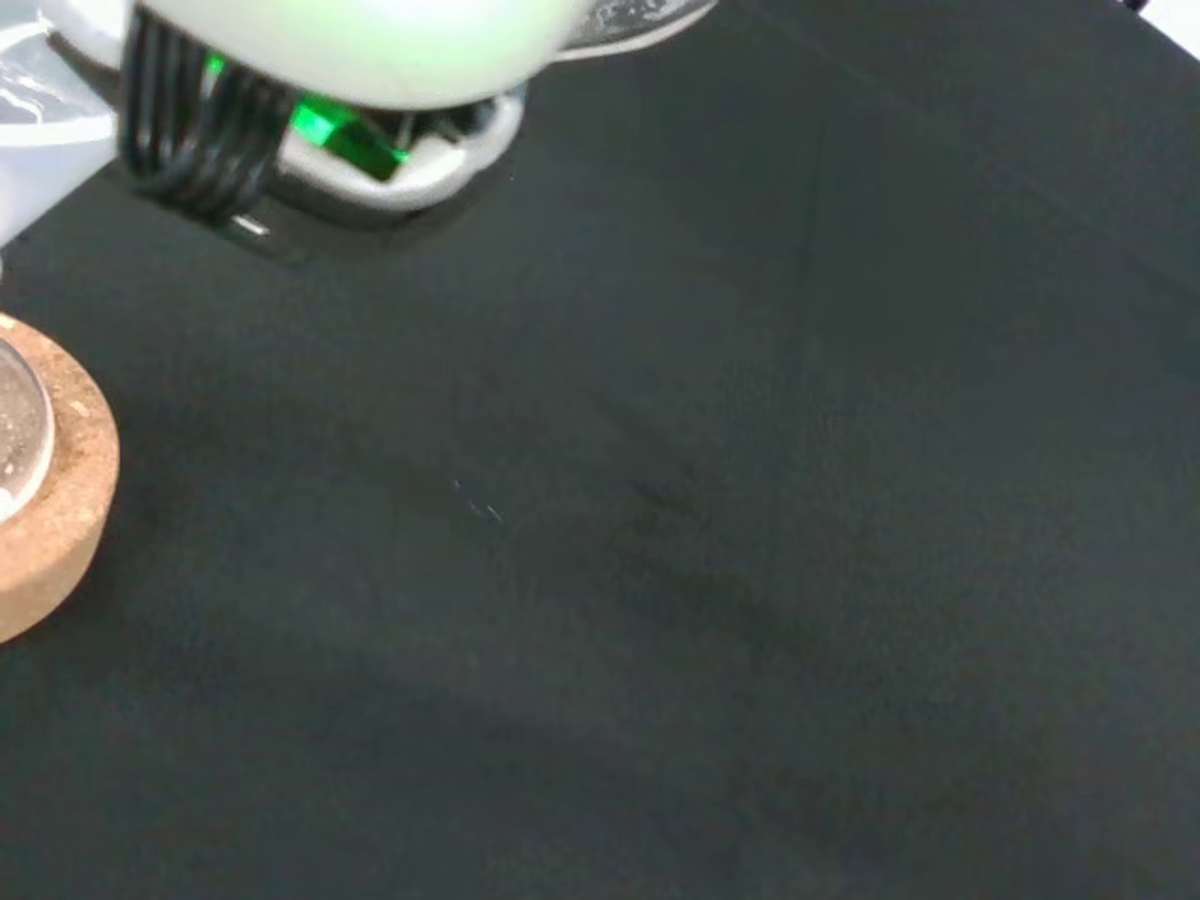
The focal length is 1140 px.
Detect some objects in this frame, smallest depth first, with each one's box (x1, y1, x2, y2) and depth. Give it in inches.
- round cork ring: [0, 315, 120, 643]; 10.0 in
- clear glass dish: [0, 339, 54, 525]; 10.0 in

